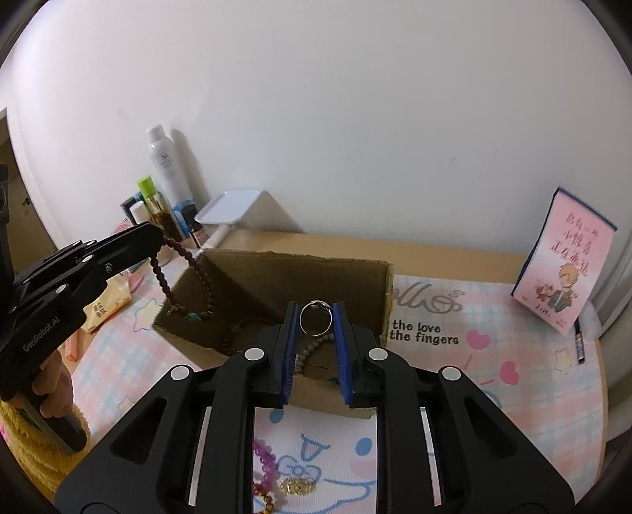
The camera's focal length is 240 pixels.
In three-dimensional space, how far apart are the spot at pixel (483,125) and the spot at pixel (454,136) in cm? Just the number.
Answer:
4.6
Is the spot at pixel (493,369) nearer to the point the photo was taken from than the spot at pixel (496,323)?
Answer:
yes
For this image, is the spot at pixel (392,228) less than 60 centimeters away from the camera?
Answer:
yes
